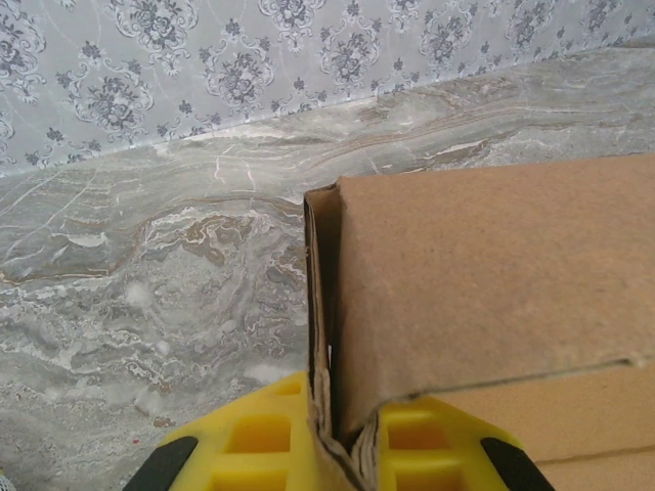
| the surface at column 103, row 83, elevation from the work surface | 5 cm |
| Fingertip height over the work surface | 13 cm |
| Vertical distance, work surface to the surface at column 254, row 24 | 8 cm |
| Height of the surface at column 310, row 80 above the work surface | 2 cm |
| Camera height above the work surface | 23 cm |
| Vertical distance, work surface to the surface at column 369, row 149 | 0 cm |
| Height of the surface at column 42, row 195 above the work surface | 0 cm |
